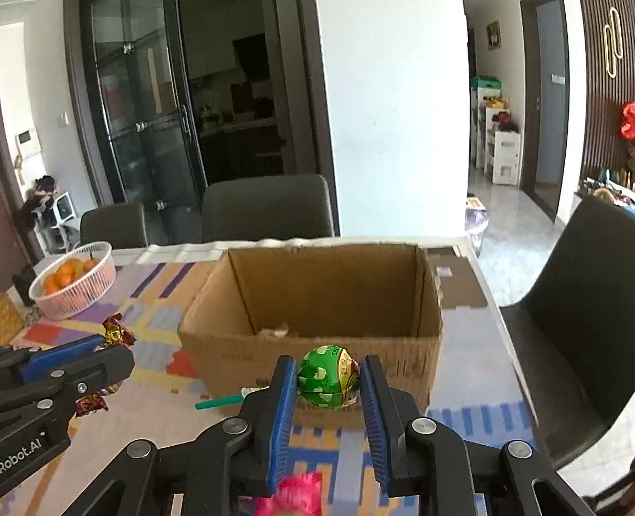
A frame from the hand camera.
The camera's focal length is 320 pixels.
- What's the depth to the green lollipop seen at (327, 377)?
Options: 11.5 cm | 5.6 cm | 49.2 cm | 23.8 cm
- 11.5 cm
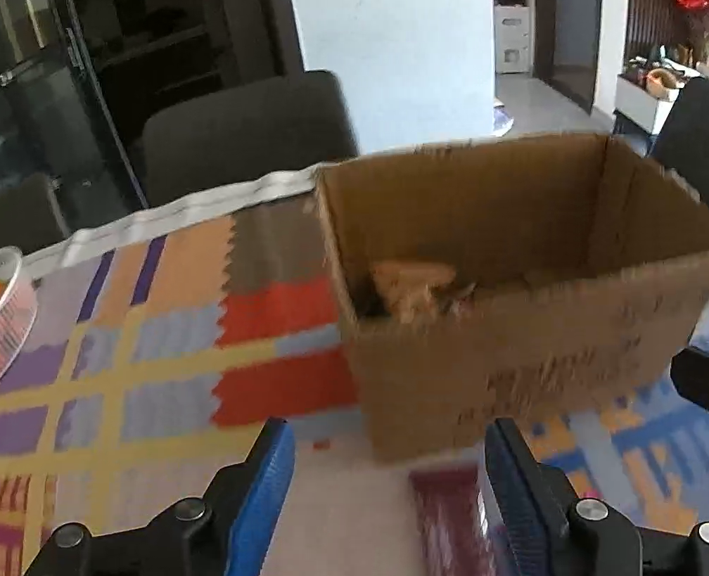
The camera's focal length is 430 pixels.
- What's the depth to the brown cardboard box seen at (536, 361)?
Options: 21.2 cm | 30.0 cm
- 21.2 cm
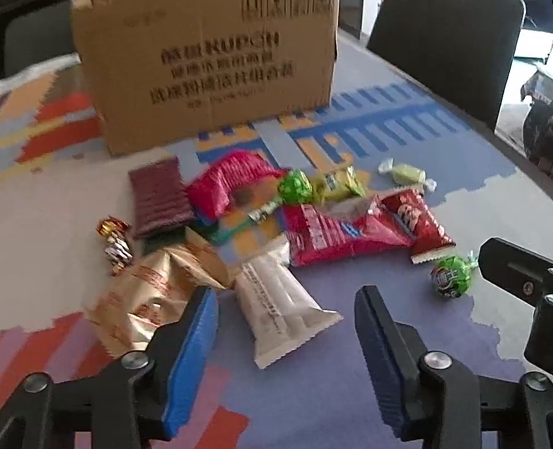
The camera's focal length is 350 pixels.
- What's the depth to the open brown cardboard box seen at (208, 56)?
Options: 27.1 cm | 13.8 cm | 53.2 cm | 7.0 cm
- 27.1 cm
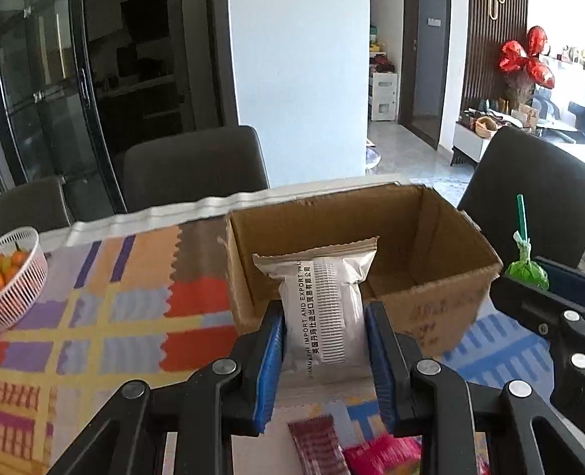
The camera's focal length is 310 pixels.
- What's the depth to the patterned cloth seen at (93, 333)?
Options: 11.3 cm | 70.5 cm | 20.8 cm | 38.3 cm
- 38.3 cm
